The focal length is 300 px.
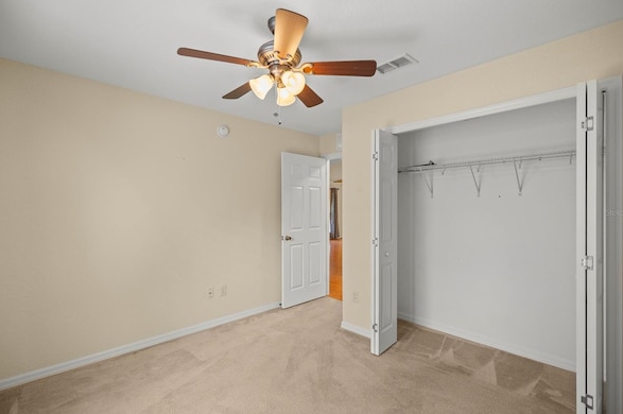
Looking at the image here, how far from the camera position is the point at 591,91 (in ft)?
5.82

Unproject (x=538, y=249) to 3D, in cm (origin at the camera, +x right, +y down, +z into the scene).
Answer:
(208, 40, 283)

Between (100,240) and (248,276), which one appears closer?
(100,240)

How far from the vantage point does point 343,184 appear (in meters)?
3.55

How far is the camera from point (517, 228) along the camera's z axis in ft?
9.68

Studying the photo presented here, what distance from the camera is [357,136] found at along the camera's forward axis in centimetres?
345

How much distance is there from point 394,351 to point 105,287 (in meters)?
2.81

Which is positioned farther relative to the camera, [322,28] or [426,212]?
[426,212]

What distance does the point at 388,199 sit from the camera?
3044 millimetres

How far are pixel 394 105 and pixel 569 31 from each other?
1365mm

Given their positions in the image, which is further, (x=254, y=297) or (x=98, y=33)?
(x=254, y=297)

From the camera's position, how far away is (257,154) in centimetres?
402

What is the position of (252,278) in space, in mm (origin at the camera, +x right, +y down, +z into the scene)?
(-784, 941, 3948)

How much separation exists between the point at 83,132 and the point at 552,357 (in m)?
4.61

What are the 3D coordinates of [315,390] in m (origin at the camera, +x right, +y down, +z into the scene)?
(0.03, 1.42, 2.33)

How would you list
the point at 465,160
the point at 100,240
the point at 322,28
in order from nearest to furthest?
the point at 322,28
the point at 100,240
the point at 465,160

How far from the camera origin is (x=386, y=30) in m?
2.03

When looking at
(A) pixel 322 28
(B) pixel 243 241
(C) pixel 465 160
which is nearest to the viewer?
(A) pixel 322 28

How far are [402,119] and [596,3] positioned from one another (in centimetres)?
148

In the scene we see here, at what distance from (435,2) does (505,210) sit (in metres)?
2.10

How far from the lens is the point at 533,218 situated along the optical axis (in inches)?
113

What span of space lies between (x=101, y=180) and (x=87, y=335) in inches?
55.5

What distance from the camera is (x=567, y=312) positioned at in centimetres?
267
